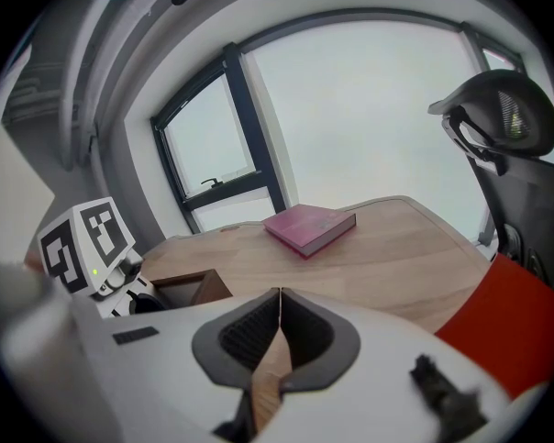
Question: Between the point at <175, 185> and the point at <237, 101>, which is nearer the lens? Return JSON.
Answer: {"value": "point at <237, 101>"}

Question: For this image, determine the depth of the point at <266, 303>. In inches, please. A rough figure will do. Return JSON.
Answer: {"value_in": 3}

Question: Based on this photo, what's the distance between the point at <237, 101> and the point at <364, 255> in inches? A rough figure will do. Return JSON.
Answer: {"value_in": 36}

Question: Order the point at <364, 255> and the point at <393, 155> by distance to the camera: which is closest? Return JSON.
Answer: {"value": "point at <364, 255>"}

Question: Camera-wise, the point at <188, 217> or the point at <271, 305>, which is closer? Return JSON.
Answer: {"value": "point at <271, 305>"}

